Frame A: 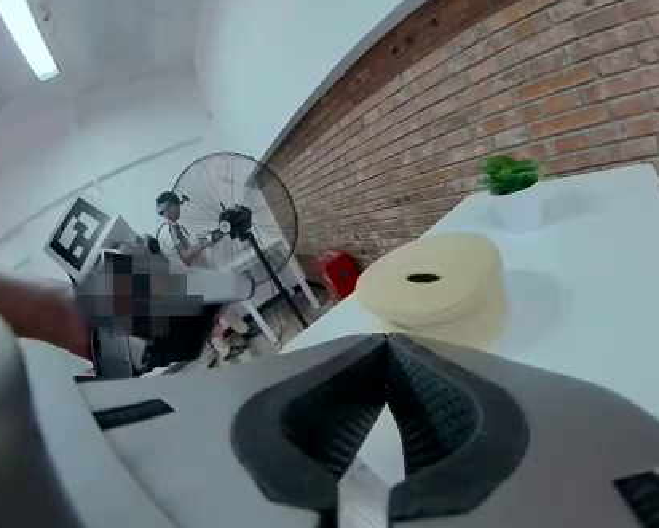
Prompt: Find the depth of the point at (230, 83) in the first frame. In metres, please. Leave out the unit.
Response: 1.72

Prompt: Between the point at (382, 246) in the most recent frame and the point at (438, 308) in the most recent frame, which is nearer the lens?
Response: point at (438, 308) in the most recent frame

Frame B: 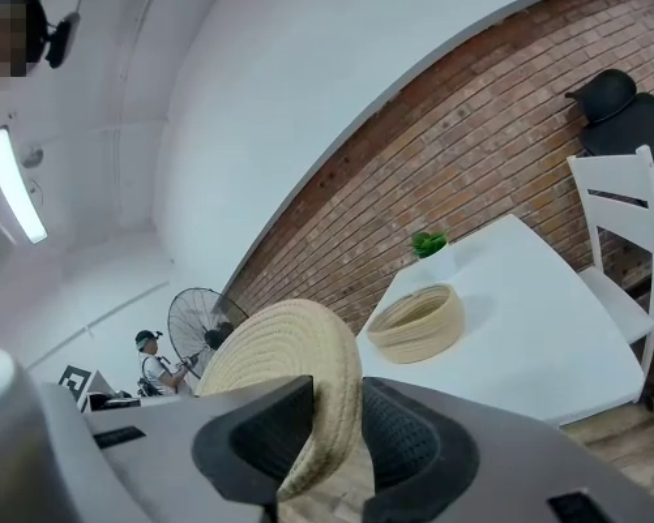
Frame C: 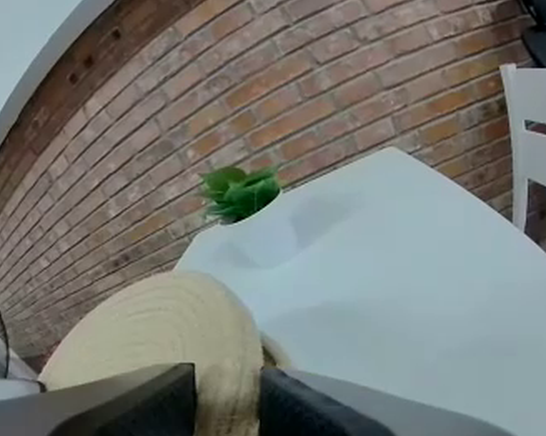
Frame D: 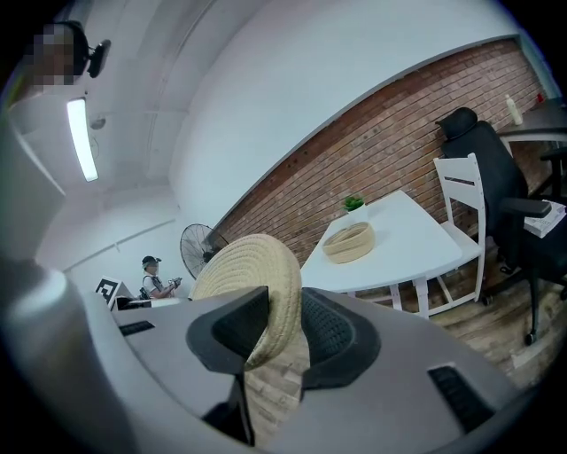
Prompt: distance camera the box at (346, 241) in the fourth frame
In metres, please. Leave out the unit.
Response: 0.45

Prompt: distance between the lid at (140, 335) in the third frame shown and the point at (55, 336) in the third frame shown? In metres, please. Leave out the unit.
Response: 1.74

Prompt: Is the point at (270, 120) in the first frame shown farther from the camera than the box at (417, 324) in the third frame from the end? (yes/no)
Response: yes

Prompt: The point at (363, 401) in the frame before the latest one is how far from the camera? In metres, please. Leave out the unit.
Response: 0.07

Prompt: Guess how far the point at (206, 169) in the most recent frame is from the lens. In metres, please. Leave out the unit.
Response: 1.60

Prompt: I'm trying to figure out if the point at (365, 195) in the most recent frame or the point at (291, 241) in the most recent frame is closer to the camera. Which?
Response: point at (365, 195) in the most recent frame

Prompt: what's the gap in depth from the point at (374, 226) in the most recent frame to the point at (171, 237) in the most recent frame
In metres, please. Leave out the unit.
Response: 1.66

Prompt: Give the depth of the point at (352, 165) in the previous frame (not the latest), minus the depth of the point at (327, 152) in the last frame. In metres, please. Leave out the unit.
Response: -0.34

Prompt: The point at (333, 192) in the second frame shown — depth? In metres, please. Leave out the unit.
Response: 1.07

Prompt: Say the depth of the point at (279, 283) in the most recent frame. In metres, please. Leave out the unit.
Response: 0.11

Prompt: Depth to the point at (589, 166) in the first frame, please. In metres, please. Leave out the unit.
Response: 0.39

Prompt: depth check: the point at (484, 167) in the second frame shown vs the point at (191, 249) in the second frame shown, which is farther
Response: point at (191, 249) in the second frame shown

